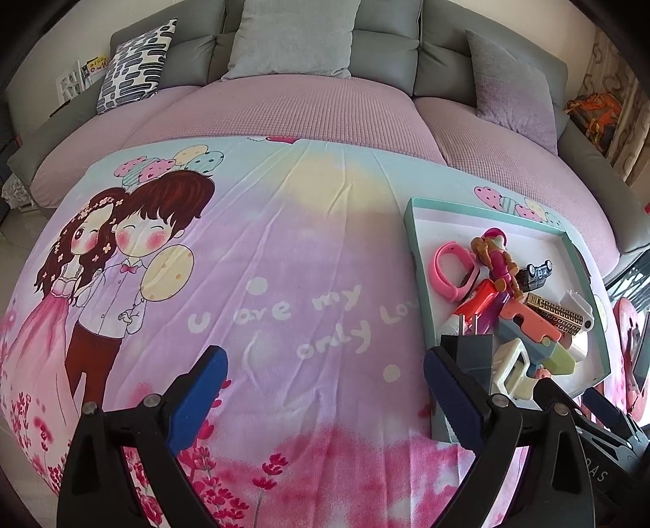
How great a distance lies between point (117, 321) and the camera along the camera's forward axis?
0.179 metres

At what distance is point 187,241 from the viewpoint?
229 mm

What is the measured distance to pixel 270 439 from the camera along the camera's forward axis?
0.149 m

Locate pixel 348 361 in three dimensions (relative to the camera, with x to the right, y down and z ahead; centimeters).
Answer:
(1.9, 6.3, 18.5)

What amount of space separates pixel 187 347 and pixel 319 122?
0.412 meters

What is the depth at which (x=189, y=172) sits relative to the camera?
0.926 ft

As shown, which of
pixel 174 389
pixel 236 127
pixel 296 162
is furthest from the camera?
pixel 236 127

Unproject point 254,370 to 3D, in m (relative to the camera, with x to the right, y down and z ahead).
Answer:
(-0.053, 0.068, 0.175)

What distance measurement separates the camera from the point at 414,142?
394 mm

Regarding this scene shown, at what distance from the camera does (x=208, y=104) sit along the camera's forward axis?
44.1 centimetres

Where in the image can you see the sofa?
[386,49]

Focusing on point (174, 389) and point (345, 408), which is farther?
point (345, 408)

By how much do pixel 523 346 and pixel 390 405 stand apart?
0.416 feet

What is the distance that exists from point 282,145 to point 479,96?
701 mm

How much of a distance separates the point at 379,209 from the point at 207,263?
189 mm

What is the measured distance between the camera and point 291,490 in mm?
128

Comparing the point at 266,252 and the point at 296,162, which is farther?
the point at 296,162

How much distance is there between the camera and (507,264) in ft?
0.602
